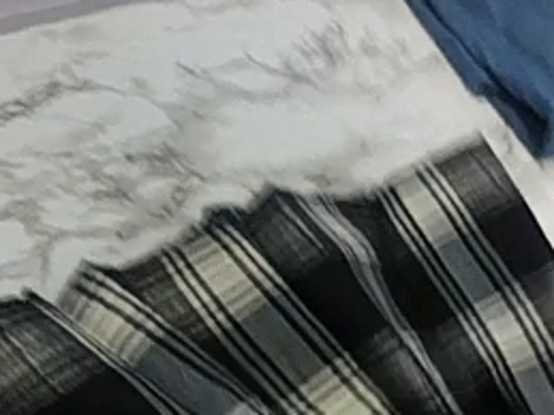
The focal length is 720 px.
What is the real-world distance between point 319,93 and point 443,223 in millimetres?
161

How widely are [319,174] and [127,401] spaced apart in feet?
0.787

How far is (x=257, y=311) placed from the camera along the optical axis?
0.305 metres

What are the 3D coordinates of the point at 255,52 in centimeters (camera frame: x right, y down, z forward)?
(-1.6, -11.0, 50.8)

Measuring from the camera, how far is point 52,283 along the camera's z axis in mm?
354

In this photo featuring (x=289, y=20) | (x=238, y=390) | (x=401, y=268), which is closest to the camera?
(x=238, y=390)

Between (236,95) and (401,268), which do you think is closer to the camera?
(401,268)

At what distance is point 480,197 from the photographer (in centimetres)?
37.8

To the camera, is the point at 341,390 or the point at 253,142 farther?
the point at 253,142

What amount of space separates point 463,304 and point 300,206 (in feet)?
0.340

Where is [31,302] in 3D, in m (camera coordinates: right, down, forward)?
(-0.093, 0.035, 0.261)

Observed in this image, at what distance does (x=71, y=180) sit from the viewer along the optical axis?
0.396m

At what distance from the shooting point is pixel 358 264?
33.4cm

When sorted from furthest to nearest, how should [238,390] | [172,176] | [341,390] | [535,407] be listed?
[172,176], [535,407], [341,390], [238,390]

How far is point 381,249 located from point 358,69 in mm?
199

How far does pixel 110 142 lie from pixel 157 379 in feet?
0.679

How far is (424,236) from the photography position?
1.238ft

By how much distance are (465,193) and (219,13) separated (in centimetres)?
24.6

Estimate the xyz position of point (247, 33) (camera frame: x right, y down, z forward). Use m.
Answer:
(-0.022, -0.128, 0.519)

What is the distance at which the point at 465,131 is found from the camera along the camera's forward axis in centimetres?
51.8

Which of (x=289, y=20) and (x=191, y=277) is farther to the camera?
(x=289, y=20)

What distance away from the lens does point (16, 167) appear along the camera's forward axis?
1.283 ft

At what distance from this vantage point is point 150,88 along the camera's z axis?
1.499 feet
